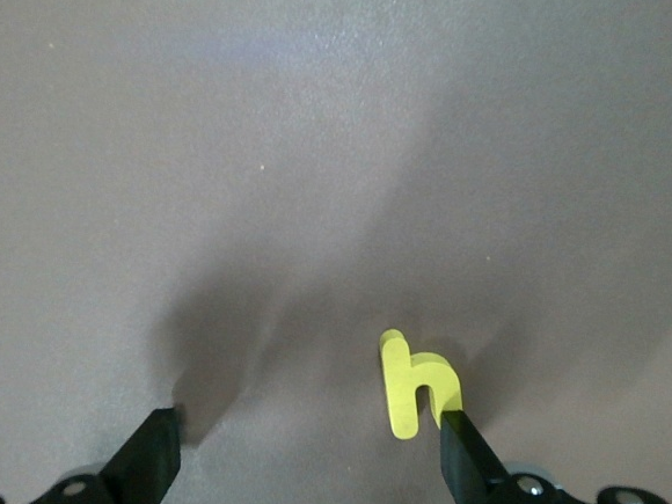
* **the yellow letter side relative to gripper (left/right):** right
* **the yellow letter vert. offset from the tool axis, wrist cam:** up: 24 mm
